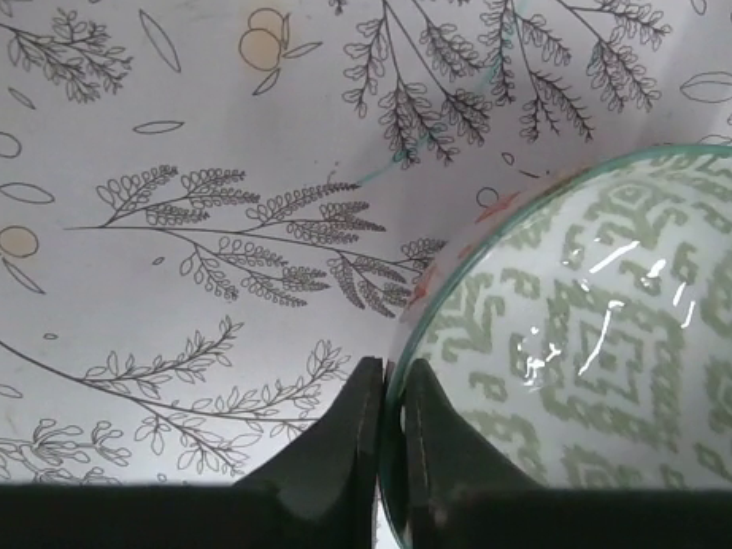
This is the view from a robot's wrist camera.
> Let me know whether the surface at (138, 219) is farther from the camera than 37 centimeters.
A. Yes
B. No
B.
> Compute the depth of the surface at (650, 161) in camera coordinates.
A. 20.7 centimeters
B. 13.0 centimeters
B.
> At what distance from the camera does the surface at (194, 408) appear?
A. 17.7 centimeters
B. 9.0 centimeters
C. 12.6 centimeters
A.
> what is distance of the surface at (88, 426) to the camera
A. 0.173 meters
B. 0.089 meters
A.
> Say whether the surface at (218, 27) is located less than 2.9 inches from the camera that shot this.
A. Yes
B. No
B.
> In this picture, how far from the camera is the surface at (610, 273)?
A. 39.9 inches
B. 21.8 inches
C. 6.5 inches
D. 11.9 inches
C.
